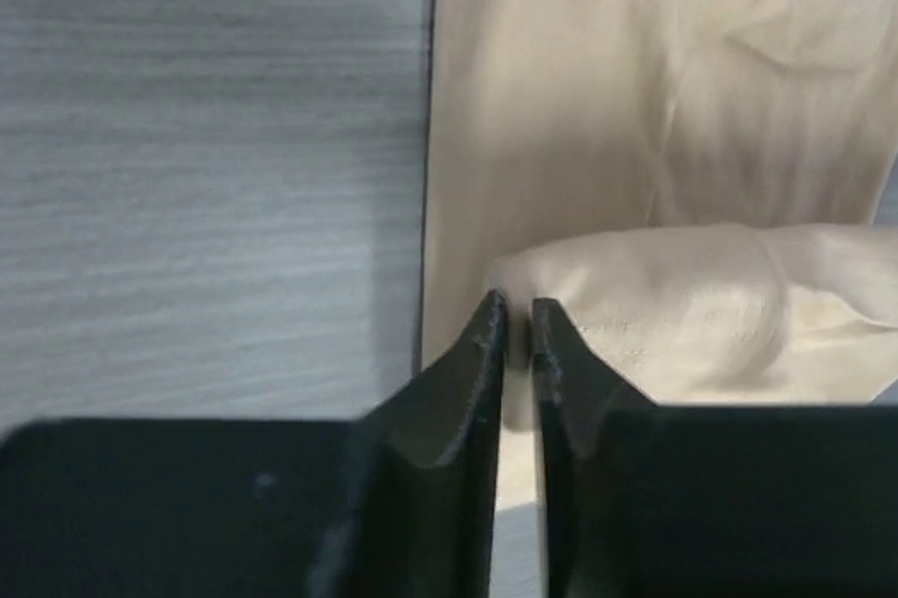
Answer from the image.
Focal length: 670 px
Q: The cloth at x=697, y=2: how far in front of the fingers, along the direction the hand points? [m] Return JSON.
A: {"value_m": 0.118}
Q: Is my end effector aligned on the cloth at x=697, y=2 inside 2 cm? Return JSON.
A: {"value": false}
